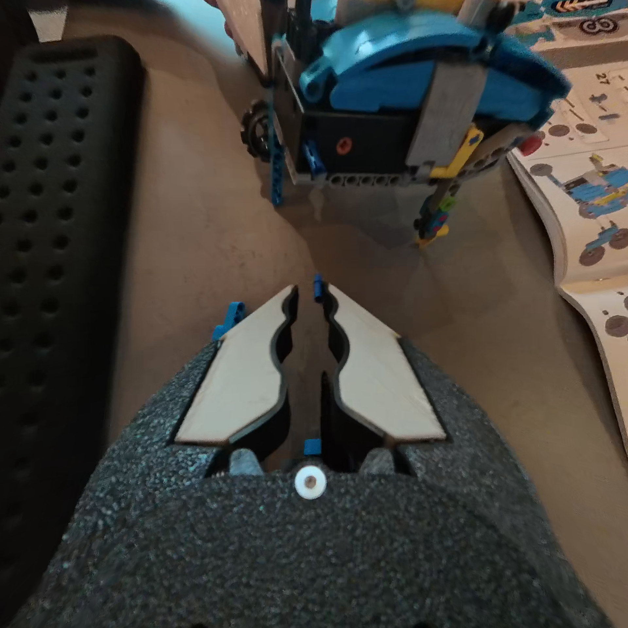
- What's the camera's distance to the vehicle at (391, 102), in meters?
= 0.098
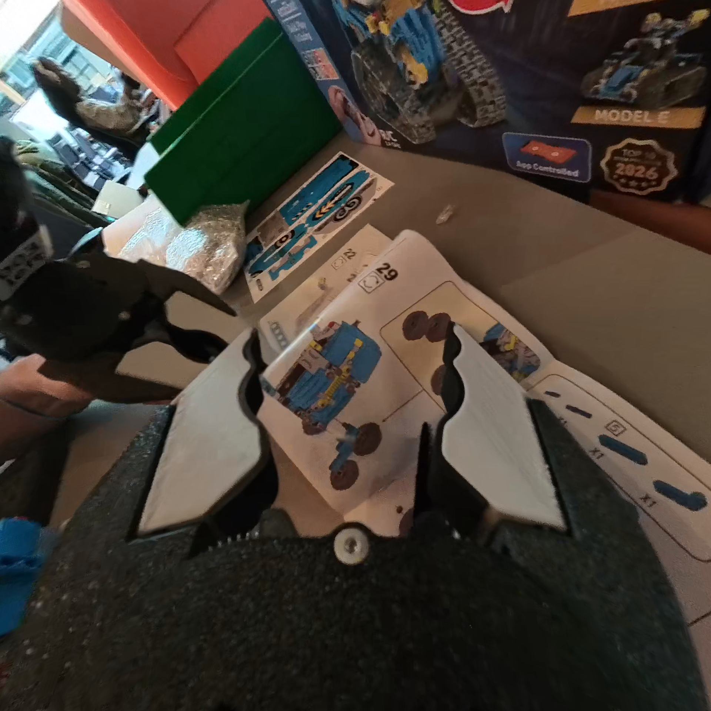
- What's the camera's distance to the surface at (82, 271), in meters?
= 0.178
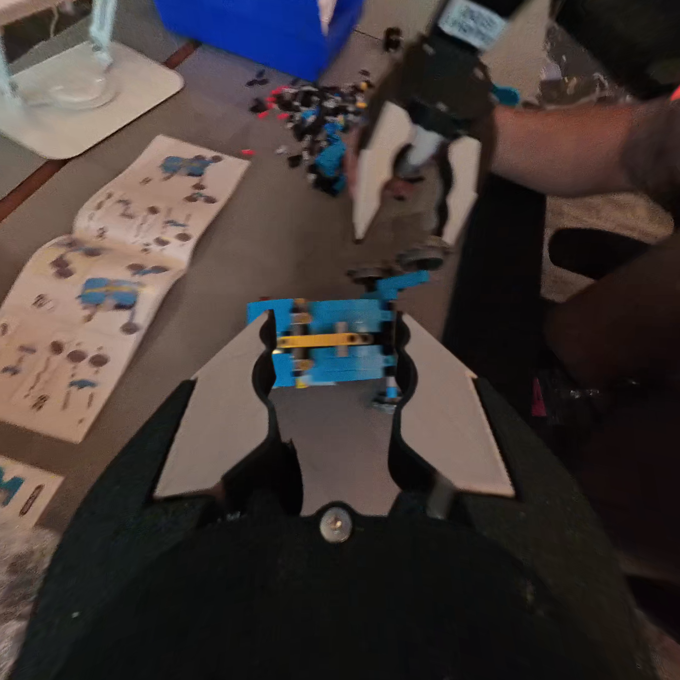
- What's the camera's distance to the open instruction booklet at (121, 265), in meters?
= 0.290
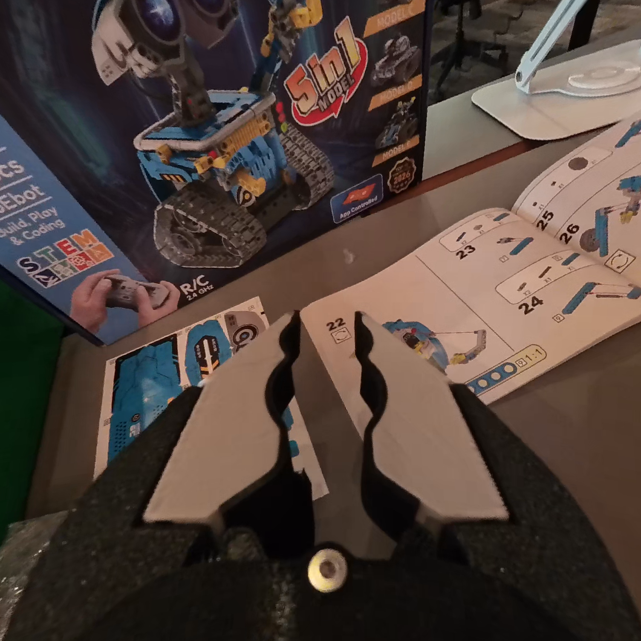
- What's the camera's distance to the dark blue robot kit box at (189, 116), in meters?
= 0.216
